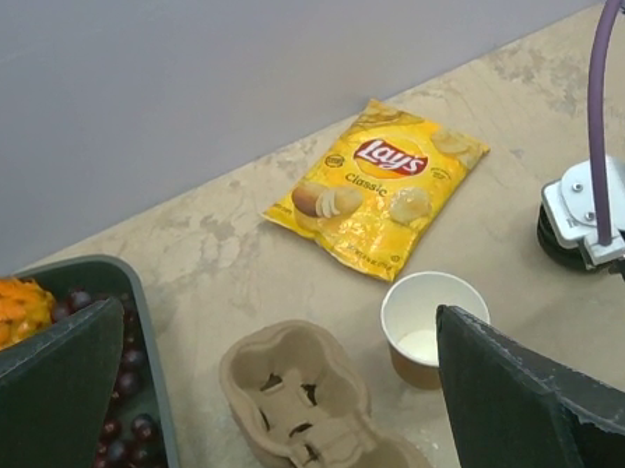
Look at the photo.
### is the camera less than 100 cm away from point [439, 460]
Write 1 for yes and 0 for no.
1

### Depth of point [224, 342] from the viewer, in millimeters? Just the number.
556

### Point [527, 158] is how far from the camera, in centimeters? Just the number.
67.1

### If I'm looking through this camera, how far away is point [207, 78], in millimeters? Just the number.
594

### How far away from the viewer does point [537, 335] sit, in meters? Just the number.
0.529

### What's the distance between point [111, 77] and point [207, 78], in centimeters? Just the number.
10.4

